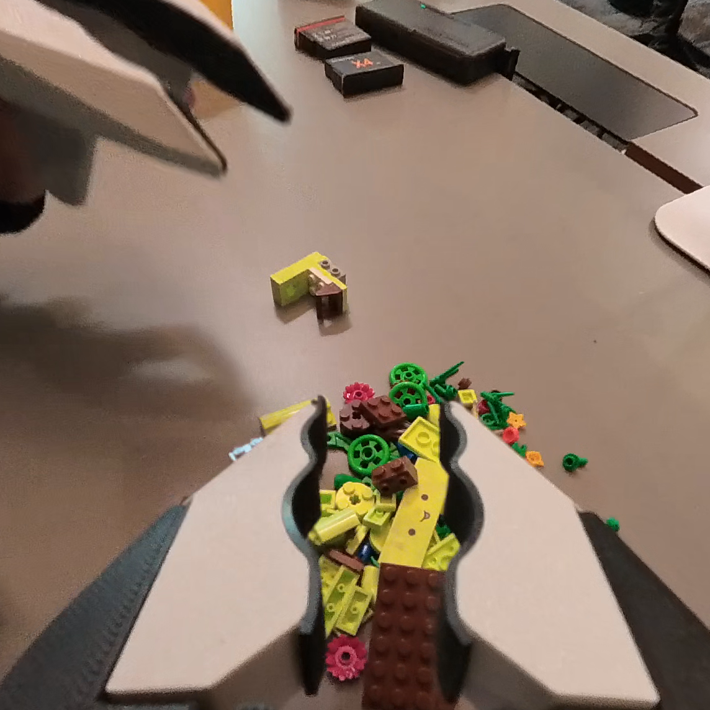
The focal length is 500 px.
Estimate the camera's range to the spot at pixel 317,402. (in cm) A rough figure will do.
14 cm.
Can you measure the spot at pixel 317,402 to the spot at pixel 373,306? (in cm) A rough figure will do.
15 cm.
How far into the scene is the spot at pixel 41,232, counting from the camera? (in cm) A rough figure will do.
32 cm.
